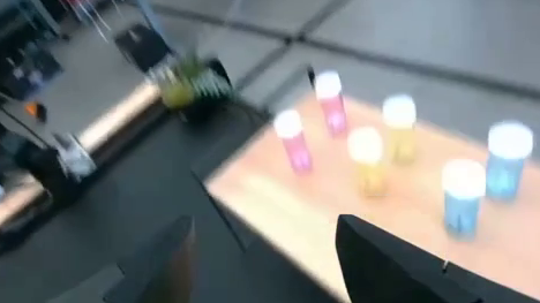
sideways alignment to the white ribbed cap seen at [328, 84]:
Right by 93 millimeters
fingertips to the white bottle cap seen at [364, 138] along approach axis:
219 millimeters
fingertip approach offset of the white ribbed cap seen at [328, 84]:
299 millimeters
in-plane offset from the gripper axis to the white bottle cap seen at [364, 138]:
Right by 108 millimeters / down by 37 millimeters
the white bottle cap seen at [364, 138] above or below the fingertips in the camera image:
Above
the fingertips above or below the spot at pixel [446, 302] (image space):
Above
